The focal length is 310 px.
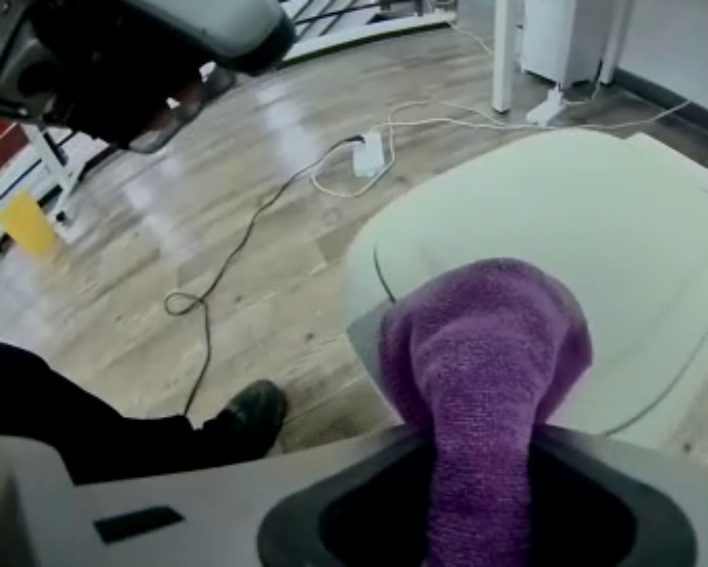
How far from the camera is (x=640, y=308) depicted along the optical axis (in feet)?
0.352

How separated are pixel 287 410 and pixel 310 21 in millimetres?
3776

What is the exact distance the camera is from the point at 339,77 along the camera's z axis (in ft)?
5.236

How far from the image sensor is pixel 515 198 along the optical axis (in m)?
0.173

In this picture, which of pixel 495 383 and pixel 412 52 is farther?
pixel 412 52

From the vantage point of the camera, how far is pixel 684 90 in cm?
67.5

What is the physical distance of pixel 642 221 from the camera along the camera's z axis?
0.437ft

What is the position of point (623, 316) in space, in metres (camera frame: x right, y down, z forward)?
(0.122, 0.017, 0.108)

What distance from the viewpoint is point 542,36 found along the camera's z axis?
984 mm

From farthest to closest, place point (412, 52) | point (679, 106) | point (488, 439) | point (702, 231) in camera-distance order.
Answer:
point (412, 52), point (679, 106), point (702, 231), point (488, 439)

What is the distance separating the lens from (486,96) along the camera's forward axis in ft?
3.625

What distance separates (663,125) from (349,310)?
4.739ft

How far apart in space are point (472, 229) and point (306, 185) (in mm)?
893

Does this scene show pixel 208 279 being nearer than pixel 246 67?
No

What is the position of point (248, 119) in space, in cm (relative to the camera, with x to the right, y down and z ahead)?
(-55.8, -77.6, 151.3)

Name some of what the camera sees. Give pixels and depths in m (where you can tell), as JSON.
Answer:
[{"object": "cloth", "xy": [484, 358]}, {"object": "bin", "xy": [578, 264], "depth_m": 0.132}]

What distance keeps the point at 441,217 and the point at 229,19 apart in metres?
0.141

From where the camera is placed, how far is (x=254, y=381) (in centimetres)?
64.2
